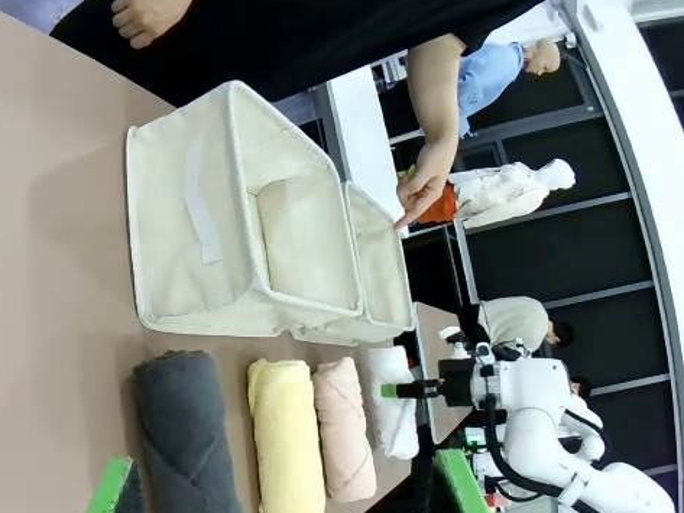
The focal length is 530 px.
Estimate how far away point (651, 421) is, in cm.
357.5
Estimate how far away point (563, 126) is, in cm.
405.9
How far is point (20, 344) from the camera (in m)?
0.359
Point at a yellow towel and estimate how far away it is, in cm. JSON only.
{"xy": [291, 512], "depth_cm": 56.6}
